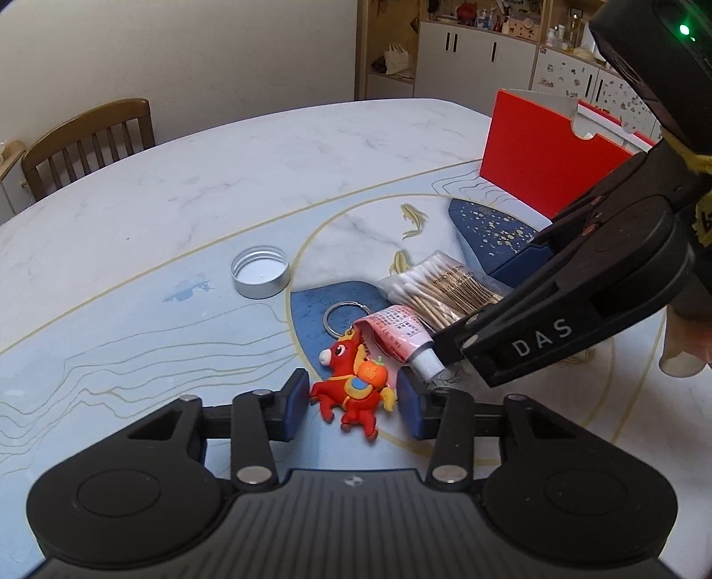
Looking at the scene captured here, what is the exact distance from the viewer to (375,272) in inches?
9.21

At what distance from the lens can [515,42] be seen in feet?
4.789

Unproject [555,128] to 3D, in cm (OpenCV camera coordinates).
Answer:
(19.6, -16.3, 24.8)

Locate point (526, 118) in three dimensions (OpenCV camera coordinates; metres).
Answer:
(0.176, -0.180, 0.268)

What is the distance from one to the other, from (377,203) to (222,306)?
0.167 metres

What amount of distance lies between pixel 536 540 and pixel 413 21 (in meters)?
2.978

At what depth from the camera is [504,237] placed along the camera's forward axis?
27.2 centimetres

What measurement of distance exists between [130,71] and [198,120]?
12.95 inches

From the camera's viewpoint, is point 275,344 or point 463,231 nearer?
point 275,344

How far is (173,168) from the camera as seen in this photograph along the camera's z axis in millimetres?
353

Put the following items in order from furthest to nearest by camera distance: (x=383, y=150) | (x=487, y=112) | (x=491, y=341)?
(x=487, y=112), (x=383, y=150), (x=491, y=341)

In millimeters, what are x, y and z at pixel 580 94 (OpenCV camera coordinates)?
(1329, -1179, 1327)

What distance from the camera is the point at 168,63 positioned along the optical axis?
750mm

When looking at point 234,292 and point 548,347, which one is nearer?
point 548,347

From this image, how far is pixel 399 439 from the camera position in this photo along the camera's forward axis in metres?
0.153

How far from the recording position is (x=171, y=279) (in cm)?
22.3

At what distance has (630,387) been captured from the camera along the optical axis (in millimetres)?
167

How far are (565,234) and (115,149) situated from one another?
115.6 centimetres

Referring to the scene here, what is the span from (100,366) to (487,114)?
8.151 ft

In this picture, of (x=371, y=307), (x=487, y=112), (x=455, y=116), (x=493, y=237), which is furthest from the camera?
(x=487, y=112)

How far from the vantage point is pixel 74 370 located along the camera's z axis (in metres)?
0.162

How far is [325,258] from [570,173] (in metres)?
0.250

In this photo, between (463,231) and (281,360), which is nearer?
(281,360)
